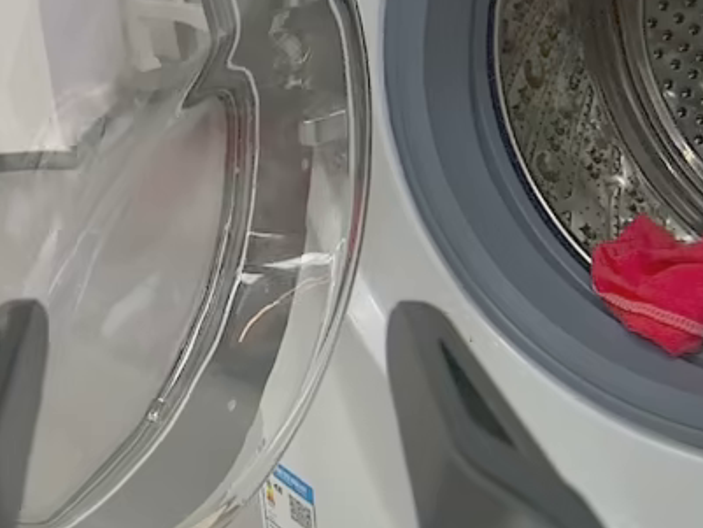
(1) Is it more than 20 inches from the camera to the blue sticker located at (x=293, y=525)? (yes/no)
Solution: Yes.
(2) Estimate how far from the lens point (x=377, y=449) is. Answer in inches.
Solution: It's 22.3 inches away.
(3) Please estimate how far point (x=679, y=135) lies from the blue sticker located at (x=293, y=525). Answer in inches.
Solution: Around 17.1 inches, point to point.
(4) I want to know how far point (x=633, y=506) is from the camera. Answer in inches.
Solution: It's about 18.2 inches away.
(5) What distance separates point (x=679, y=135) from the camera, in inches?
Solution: I'd say 28.7 inches.
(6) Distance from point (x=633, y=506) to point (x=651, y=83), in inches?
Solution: That's roughly 15.0 inches.
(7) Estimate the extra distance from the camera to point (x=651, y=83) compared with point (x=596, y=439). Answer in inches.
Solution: Roughly 10.0 inches farther from the camera.
